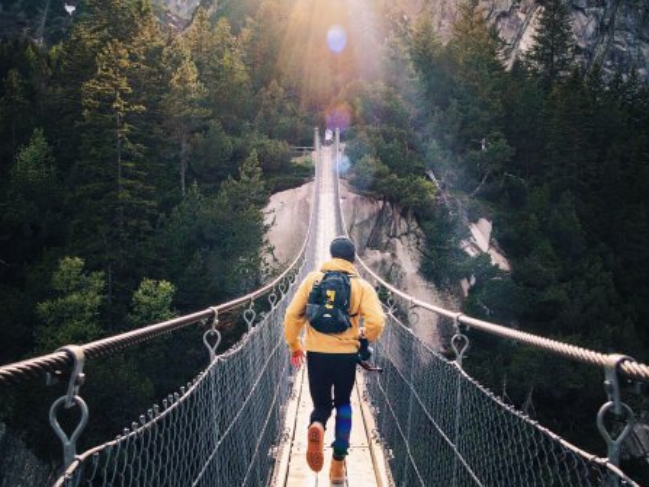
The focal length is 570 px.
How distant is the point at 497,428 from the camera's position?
2341 mm

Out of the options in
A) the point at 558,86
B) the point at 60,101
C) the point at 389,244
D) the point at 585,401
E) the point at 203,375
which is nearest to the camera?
the point at 203,375

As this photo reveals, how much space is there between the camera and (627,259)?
23.9 meters

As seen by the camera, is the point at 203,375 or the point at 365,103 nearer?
the point at 203,375

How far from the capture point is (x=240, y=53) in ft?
120

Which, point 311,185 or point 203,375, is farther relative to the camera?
point 311,185

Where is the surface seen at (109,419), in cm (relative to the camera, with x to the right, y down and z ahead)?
(-648, 531, 1744)

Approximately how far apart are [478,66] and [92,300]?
78.0ft

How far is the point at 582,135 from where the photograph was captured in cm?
2704

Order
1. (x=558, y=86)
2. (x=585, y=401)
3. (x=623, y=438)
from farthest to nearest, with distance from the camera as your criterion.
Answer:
(x=558, y=86), (x=585, y=401), (x=623, y=438)

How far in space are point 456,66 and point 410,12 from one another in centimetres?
2122

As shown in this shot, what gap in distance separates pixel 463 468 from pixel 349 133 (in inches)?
1021

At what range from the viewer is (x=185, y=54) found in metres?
29.9

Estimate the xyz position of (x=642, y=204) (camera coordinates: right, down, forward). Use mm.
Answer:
(14008, -1727, 24672)

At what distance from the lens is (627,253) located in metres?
24.0

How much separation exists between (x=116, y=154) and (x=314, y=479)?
2081cm

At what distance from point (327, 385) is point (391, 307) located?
1.75m

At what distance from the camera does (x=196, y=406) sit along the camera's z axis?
2.35 metres

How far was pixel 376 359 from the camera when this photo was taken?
6.51m

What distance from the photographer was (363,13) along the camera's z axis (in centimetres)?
4315

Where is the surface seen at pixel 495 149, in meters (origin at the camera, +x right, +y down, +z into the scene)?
(7.63, -4.20, 25.14)

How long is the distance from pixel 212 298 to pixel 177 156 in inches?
336

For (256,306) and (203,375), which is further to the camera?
(256,306)
